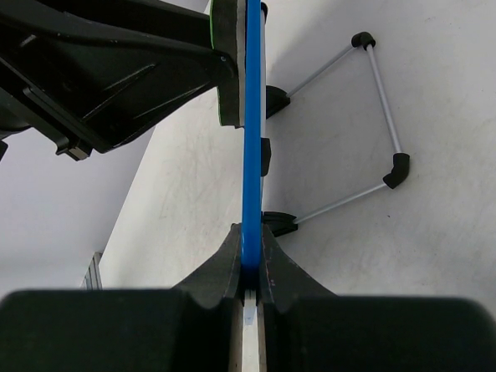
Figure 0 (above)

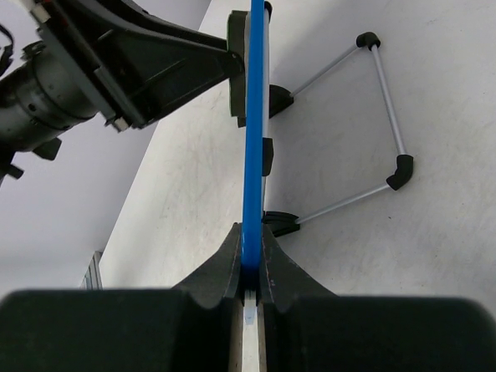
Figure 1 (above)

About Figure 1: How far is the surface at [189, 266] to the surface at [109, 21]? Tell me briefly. Roughly 31.3 cm.
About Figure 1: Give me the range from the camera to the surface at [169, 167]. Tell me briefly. Close to 60.9 cm.
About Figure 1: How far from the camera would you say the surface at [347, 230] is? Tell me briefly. Depth: 25.2 cm.
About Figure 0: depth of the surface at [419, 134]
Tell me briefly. 22.8 cm or so.
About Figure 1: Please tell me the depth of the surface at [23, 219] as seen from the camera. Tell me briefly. Close to 74.3 cm.
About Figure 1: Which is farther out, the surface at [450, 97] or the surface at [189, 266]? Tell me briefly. The surface at [189, 266].
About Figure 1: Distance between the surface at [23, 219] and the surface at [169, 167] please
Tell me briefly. ~40.5 cm
